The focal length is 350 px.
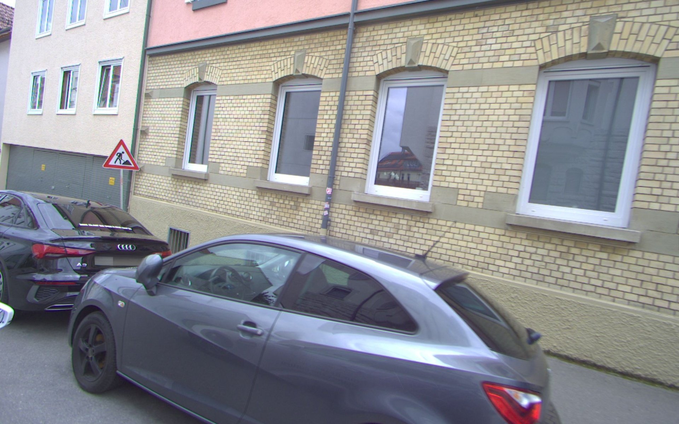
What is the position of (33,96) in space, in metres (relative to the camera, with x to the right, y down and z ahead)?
(-11.62, -4.54, 13.17)

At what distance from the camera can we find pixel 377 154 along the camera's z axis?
5.92m

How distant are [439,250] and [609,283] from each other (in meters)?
2.01

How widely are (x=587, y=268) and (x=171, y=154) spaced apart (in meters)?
8.58

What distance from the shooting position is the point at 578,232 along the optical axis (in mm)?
4136

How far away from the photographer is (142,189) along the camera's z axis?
9.12m

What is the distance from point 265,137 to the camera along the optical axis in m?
6.92

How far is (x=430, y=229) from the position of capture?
5.19 m

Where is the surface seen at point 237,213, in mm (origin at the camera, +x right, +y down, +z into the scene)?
(-2162, -158, 7313)

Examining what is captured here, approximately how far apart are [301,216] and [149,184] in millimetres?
4973

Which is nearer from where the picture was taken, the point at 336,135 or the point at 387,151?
the point at 336,135

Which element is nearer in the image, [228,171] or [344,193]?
[344,193]

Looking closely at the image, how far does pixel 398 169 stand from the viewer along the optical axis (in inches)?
441

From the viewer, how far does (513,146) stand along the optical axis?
4.63 meters

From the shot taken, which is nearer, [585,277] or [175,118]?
[585,277]

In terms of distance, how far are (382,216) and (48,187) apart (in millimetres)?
13393

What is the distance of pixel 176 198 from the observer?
8385 mm

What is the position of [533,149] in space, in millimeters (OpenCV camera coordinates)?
(2603, -934, 4732)

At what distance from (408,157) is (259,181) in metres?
5.66

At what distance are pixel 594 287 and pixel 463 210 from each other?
176 centimetres

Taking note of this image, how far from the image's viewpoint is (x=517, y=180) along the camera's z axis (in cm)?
460

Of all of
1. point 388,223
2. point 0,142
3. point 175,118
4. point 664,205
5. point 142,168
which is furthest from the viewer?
point 0,142

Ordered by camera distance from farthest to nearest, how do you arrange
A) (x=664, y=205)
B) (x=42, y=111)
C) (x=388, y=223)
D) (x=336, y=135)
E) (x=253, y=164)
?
(x=42, y=111), (x=253, y=164), (x=336, y=135), (x=388, y=223), (x=664, y=205)
